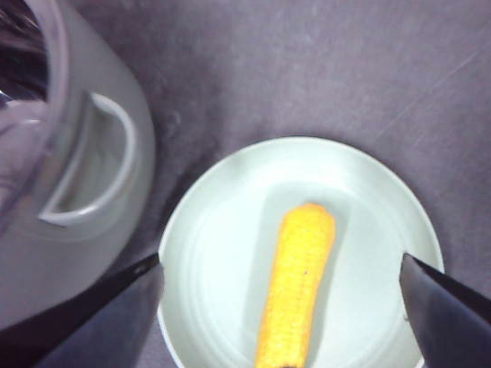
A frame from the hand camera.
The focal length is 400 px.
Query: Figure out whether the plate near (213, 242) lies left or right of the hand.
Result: left
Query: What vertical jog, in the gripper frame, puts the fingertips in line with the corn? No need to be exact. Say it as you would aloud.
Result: down nine centimetres
